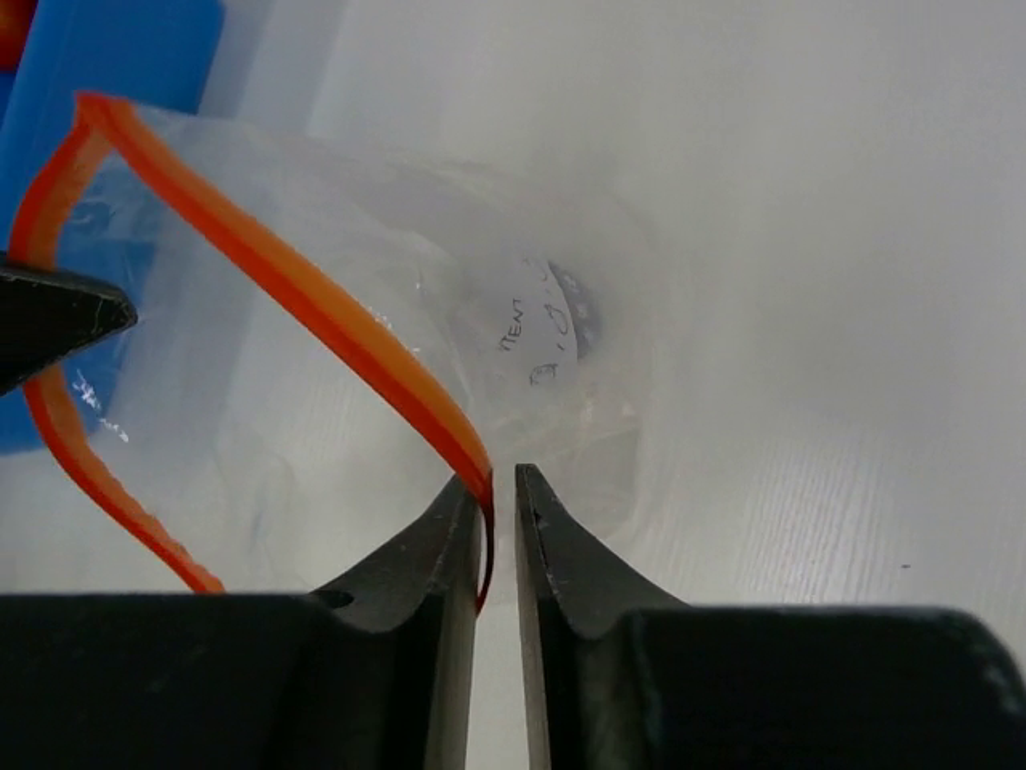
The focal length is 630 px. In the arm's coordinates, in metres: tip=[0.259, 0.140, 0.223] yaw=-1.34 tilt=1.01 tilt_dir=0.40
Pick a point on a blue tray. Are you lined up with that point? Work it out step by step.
Blue tray: at (137, 48)
Spot straight below the gripper: (594, 471)
Offset right in the image ≈ -0.261 m
Offset up in the image ≈ 0.245 m
Image right, in the arm's axes = (cos(yaw), sin(yaw)) = (cos(-1.34), sin(-1.34)) = (0.229, -0.973)
Image up, in the arm's axes = (-sin(yaw), cos(yaw)) = (0.973, 0.229)
Move = offset right * image right + offset up * image up = -0.261 * (0.229, -0.973) + 0.245 * (0.973, 0.229) = (0.179, 0.310) m
Goal = tip + move = (0.259, 0.140) + (0.179, 0.310) = (0.438, 0.450) m
Distance to move = sqrt(0.179^2 + 0.310^2) = 0.358 m
Lined up (within 0.02 m)? 0.358 >= 0.02, so no
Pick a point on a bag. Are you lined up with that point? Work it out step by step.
Bag: at (218, 429)
Spot straight below the gripper: (594, 471)
Offset right in the image ≈ -0.249 m
Offset up in the image ≈ 0.025 m
Image right, in the arm's axes = (cos(yaw), sin(yaw)) = (cos(-1.34), sin(-1.34)) = (0.229, -0.973)
Image up, in the arm's axes = (-sin(yaw), cos(yaw)) = (0.973, 0.229)
Move = offset right * image right + offset up * image up = -0.249 * (0.229, -0.973) + 0.025 * (0.973, 0.229) = (-0.033, 0.248) m
Goal = tip + move = (0.259, 0.140) + (-0.033, 0.248) = (0.226, 0.388) m
Distance to move = sqrt((-0.033)^2 + 0.248^2) = 0.250 m
Lined up (within 0.02 m)? 0.250 >= 0.02, so no
